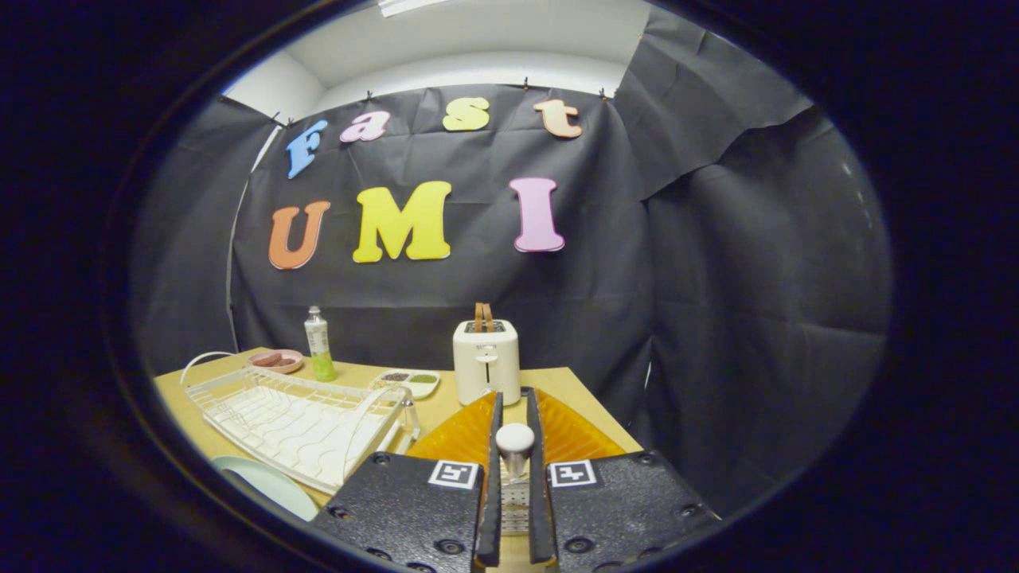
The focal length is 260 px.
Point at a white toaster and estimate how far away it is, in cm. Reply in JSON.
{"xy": [486, 351], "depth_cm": 43.5}
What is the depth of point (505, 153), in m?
0.84
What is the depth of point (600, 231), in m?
0.85
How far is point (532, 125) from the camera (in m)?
0.85
